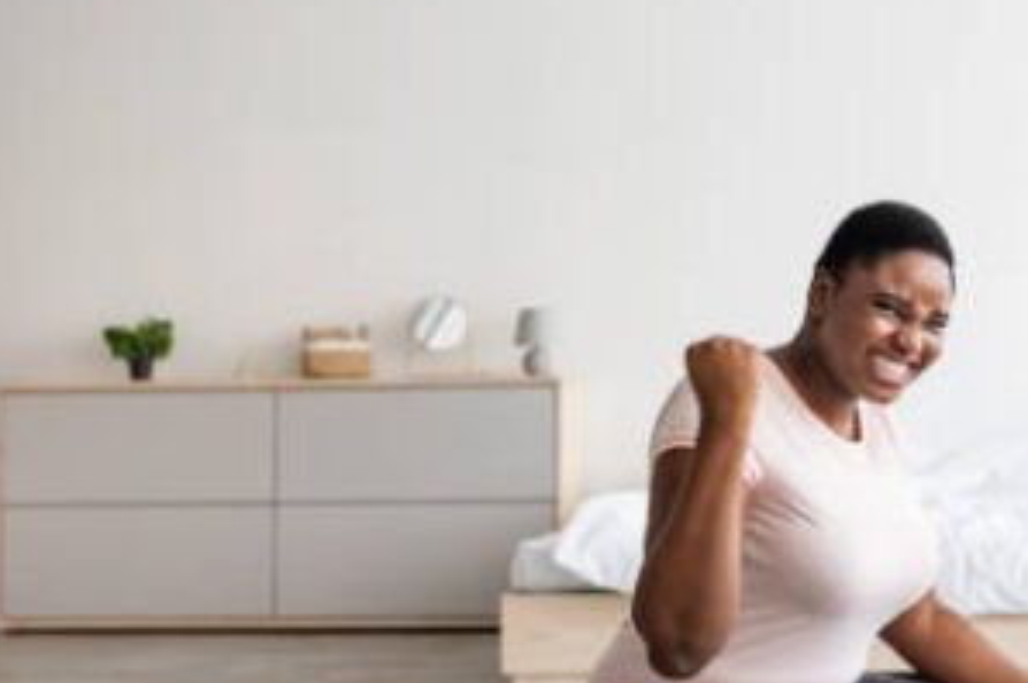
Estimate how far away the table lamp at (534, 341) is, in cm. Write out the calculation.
Edges: (531, 305), (534, 377)
Actual span ≈ 22.4 cm
Apparent span = √((534 − 531)² + (377 − 305)²) = 72 px
Focal length ≈ 2060 px
Depth = focal length × actual span ÷ apparent span = 2060 × 22.4 ÷ 72 = 640.9 cm
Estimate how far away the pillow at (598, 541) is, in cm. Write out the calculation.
Edges: (616, 490), (616, 593)
Actual span ≈ 22.9 cm
Apparent span = 593 − 490 = 103 px
Depth = focal length × actual span ÷ apparent span = 2060 × 22.9 ÷ 103 = 458.0 cm
